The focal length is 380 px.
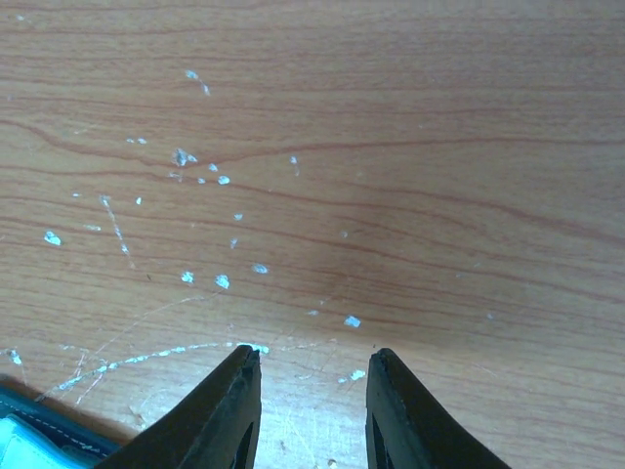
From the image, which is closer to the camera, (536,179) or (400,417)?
(400,417)

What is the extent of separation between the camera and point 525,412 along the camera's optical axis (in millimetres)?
119

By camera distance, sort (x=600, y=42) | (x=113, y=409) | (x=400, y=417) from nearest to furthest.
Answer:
(x=400, y=417) → (x=600, y=42) → (x=113, y=409)

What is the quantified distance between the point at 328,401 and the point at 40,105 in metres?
0.14

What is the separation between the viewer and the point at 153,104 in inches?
5.04

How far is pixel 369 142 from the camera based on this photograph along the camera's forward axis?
121mm

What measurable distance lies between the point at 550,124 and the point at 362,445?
11.8 centimetres

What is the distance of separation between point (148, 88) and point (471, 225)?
0.376 ft

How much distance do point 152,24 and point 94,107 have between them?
35 millimetres

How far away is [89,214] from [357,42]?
0.352 ft

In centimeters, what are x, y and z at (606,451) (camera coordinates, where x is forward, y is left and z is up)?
(11.7, -9.1, -6.8)

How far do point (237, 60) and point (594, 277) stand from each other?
13.1 cm

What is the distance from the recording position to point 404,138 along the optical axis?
0.392ft

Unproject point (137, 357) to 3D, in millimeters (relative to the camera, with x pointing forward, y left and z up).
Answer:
(133, 61, -44)

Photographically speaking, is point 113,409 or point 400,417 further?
point 113,409

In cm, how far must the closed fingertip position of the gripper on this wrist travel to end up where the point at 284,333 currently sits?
3.3

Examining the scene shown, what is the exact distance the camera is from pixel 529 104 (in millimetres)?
115

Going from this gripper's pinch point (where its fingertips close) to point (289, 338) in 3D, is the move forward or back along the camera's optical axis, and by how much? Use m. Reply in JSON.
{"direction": "forward", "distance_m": 0.031}

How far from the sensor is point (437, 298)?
12.1 centimetres

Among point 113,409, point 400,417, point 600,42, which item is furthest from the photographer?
point 113,409

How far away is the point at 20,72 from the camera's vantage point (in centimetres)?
13.3

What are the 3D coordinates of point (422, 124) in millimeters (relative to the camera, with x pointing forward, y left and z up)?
(119, -34, 34)

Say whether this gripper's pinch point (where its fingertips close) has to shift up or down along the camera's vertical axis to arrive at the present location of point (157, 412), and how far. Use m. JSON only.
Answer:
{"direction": "down", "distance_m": 0.031}

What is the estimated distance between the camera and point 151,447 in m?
0.05

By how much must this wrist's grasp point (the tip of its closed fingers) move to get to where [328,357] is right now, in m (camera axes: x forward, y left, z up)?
(0.030, -0.004, -0.008)

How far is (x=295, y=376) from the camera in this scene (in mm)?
127

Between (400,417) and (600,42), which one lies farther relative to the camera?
(600,42)
